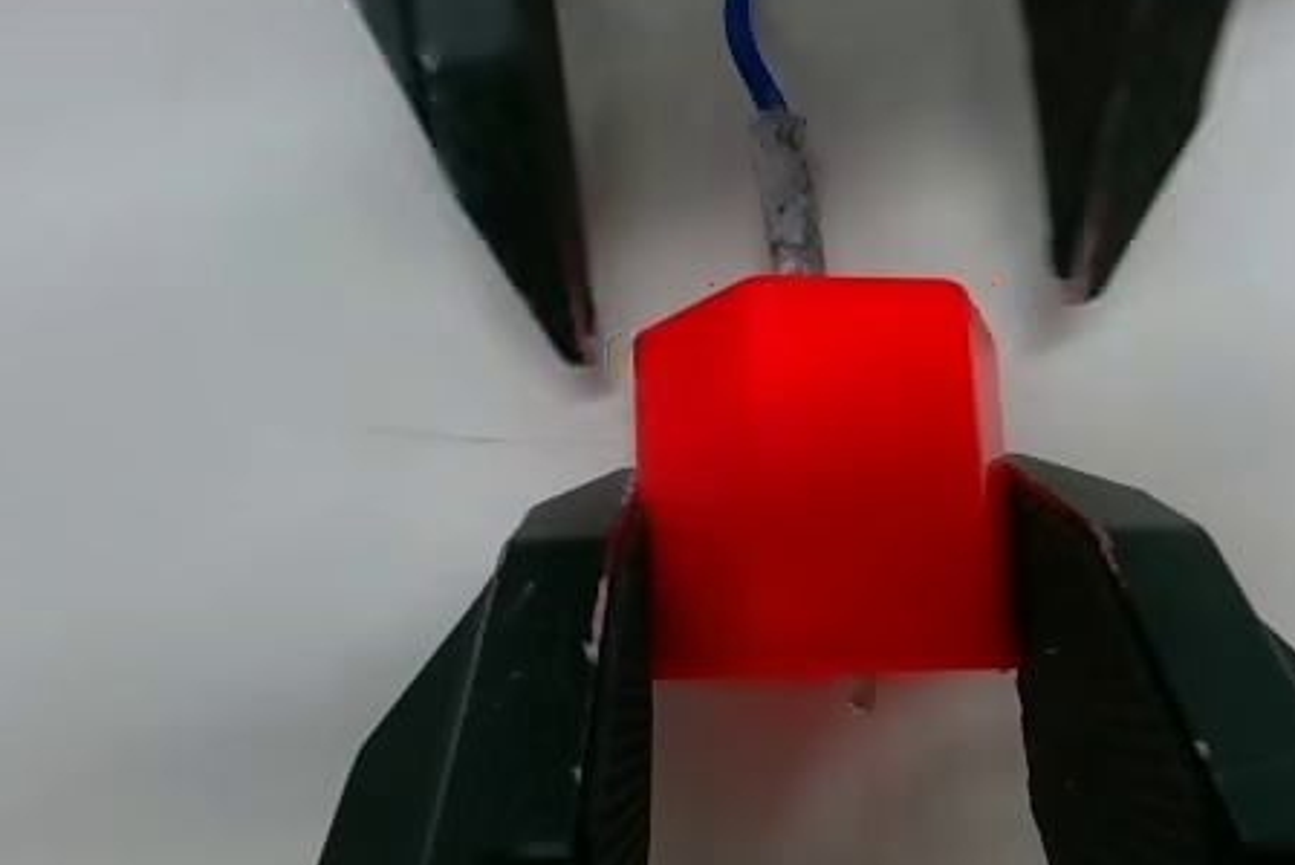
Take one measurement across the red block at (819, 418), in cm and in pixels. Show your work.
Actual size ≈ 3.0 cm
Edge pixels: (814, 277), (830, 676)
Size in the image = sqrt((830 - 814)^2 + (676 - 277)^2) = 399 px
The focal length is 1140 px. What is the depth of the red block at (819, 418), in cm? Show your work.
Depth = focal length * actual size / size in the image = 1140 * 3.0 / 399 = 8.6 cm
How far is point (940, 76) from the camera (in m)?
0.121
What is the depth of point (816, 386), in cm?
8.7
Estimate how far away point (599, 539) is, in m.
0.079
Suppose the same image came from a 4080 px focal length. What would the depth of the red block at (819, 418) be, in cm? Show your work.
Depth = focal length * actual size / size in the image = 4080 * 3.0 / 399 = 30.7 cm
